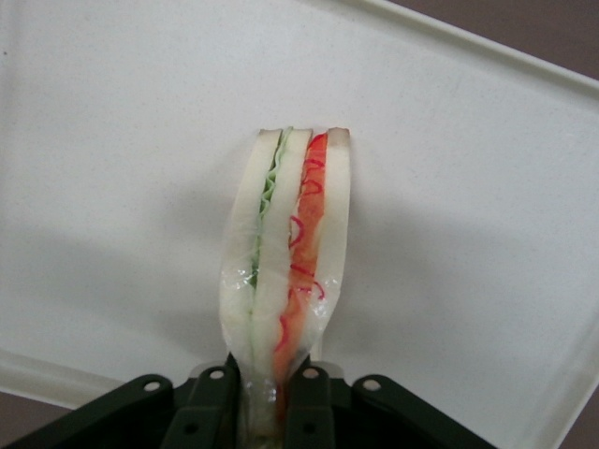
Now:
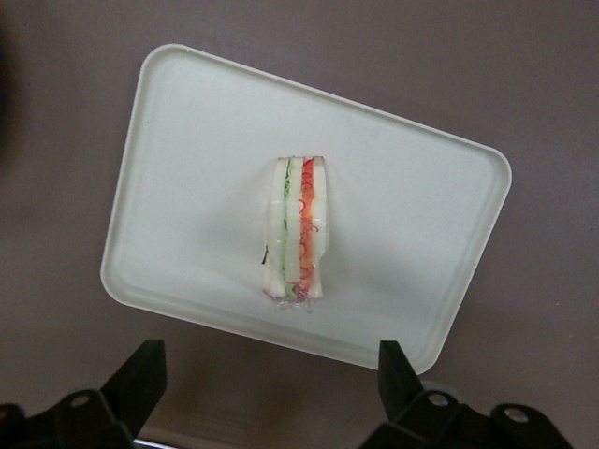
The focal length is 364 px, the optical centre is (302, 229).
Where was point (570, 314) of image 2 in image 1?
out of view
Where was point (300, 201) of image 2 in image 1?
[294, 221]
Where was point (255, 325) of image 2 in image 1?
hidden
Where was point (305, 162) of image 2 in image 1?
[312, 139]
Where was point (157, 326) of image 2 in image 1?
[56, 415]
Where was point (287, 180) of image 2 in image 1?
[272, 174]
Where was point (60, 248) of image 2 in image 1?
out of view
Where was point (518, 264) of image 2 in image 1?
out of view
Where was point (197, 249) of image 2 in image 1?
[115, 292]
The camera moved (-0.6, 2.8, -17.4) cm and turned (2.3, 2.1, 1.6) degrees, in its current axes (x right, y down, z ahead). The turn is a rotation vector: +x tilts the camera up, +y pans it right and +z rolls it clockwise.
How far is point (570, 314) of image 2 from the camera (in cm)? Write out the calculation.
In image 1: out of view, so can't triangulate
Depth by eye ≈ 41.3 cm
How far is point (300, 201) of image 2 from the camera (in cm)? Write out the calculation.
In image 1: (294, 221)
Lens distortion: small
Without the rotation = (294, 221) rotated by (-2.3, -2.1, -1.6) degrees = (281, 236)
Shift in y = 236 - 201 = 35 px
Pixels from centre = 236 - 229 = 7 px
Depth = (focal length · move down - pixels from centre · move ahead) / shift = (364 · 2.8 - 7 · (-17.4)) / 35 = (1019.2 - (-121.8)) / 35 = 1141 / 35 = 32.6 cm
